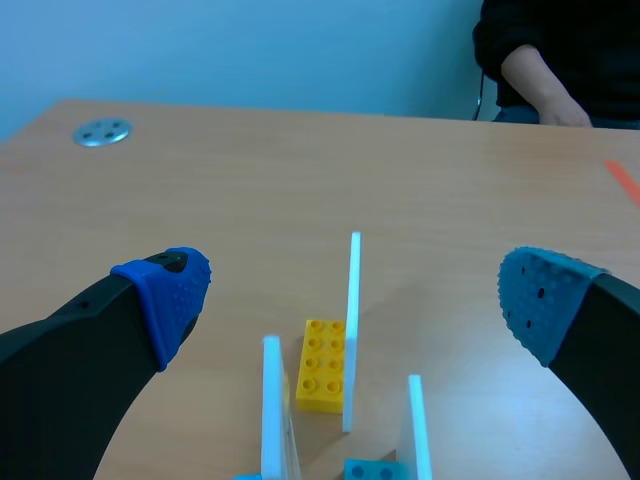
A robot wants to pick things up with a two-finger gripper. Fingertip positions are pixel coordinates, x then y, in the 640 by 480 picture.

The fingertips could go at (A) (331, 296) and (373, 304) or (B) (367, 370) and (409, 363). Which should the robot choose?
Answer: A

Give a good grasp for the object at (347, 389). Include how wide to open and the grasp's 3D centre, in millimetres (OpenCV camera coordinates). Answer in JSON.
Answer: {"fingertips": [[329, 311], [374, 313]], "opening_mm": 28, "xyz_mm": [17, 39, 240]}

